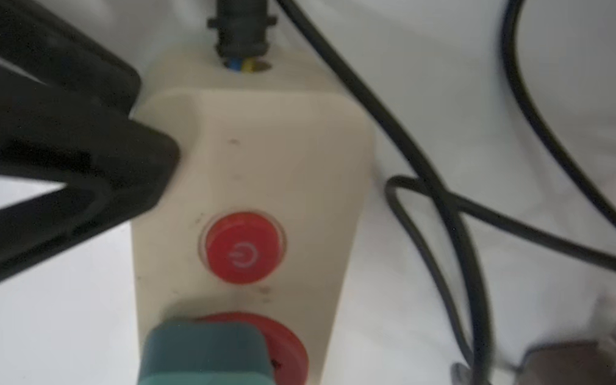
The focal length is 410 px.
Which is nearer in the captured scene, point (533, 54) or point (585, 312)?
point (533, 54)

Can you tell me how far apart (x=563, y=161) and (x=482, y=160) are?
0.019 metres

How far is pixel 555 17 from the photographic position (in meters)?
0.102

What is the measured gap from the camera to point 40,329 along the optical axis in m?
0.112

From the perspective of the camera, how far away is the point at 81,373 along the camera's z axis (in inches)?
4.93

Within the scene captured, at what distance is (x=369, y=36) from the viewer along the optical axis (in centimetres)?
9.3

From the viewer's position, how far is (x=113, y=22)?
0.077m

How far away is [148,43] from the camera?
0.081 m

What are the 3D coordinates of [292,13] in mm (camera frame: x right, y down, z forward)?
(-4, -34, 84)

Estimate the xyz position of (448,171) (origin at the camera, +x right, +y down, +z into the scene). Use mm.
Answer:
(33, -5, 115)

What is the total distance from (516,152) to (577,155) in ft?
0.052

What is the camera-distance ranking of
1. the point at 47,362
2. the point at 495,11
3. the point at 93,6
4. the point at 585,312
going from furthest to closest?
1. the point at 585,312
2. the point at 47,362
3. the point at 495,11
4. the point at 93,6

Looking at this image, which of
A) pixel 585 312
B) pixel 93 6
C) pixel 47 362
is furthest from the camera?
pixel 585 312

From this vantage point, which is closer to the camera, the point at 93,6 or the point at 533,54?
the point at 93,6

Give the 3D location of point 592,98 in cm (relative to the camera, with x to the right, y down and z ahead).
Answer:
(6.3, -2.1, 11.4)

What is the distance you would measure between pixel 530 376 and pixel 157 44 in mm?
153

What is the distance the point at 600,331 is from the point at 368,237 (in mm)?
90

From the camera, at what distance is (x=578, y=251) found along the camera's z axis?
0.137 metres

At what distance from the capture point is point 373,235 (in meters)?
0.121

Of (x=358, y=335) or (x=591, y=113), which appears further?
(x=358, y=335)

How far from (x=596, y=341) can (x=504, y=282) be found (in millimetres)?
45

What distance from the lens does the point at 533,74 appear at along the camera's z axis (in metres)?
0.107

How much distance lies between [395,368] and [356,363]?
14 millimetres
